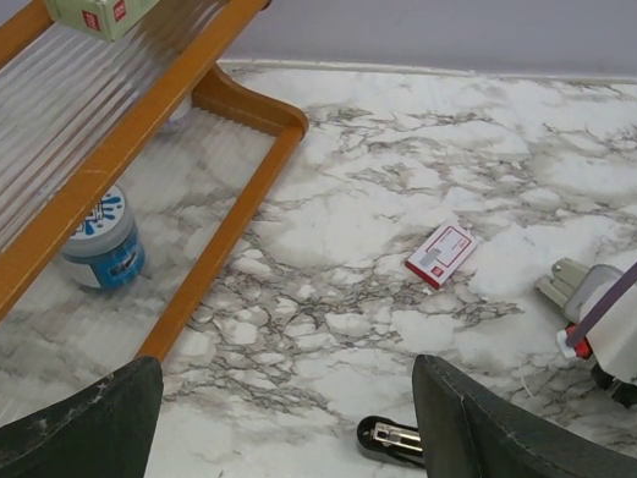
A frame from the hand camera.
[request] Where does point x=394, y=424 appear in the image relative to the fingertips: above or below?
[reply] In the image, point x=394, y=424 is below the fingertips.
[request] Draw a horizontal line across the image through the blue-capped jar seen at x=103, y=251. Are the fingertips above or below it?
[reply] In the image, the fingertips are below the blue-capped jar seen at x=103, y=251.
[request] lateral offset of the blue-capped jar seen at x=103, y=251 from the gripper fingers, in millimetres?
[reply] Best guess: 151 mm to the left.
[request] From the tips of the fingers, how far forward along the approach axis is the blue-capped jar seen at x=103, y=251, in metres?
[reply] It's 0.204 m.
